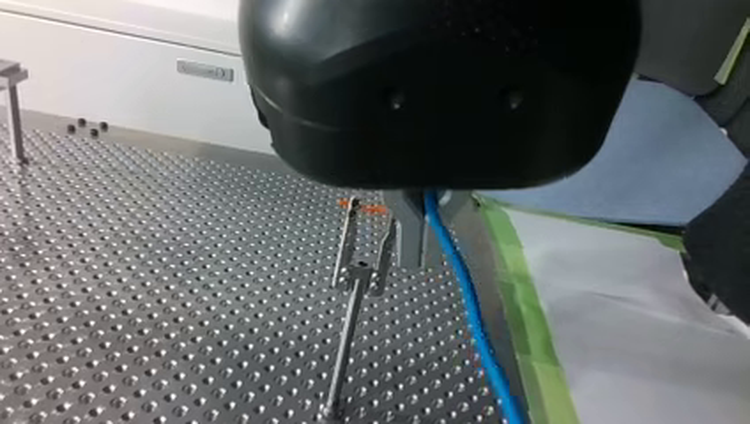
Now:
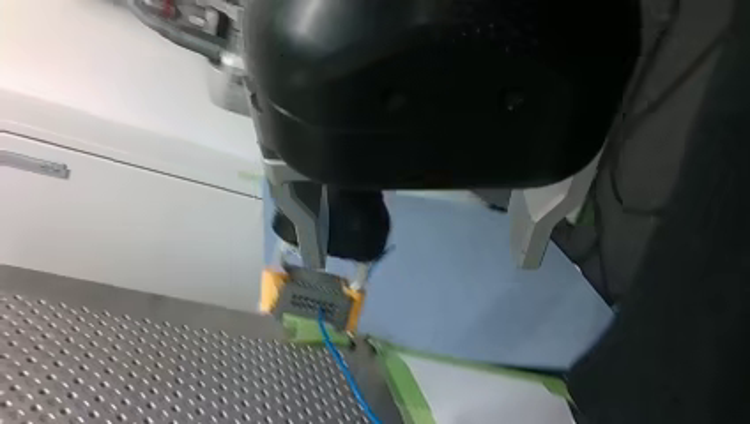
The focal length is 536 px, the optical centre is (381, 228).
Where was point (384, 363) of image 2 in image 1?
[485, 212]
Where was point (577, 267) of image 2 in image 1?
[723, 129]
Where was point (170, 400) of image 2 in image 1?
[301, 225]
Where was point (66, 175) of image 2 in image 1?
[231, 78]
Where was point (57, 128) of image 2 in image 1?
[219, 37]
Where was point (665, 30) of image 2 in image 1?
out of view
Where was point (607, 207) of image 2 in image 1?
out of view
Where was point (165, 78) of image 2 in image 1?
out of view
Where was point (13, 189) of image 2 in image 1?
[192, 93]
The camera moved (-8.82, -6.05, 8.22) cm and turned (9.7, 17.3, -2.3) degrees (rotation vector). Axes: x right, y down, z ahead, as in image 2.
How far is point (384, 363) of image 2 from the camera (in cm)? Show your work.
Same point in image 1: (485, 212)
Lens distortion: small
Corrected for the turn = (485, 212) rotated by (-9.7, -17.3, 2.3) degrees = (320, 304)
Disparity in x = 320 - 384 = -64 px
Pixels from centre = 320 - 381 = -61 px
Depth = (focal length * move right - pixels from centre * move ahead) / disparity = (536 * (-8.82) - (-61) * 8.22) / (-64) = (-4727.52 - (-501.42)) / (-64) = -4226.1 / (-64) = 66.0 cm
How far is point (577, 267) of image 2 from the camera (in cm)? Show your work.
Same point in image 1: (723, 129)
Lens distortion: small
Corrected for the turn = (723, 129) rotated by (-9.7, -17.3, 2.3) degrees = (525, 237)
Disparity in x = 525 - 577 = -52 px
Pixels from centre = 525 - 381 = 144 px
Depth = (focal length * move right - pixels from centre * move ahead) / disparity = (536 * (-8.82) - 144 * 8.22) / (-52) = (-4727.52 - 1183.68) / (-52) = -5911.2 / (-52) = 113.7 cm
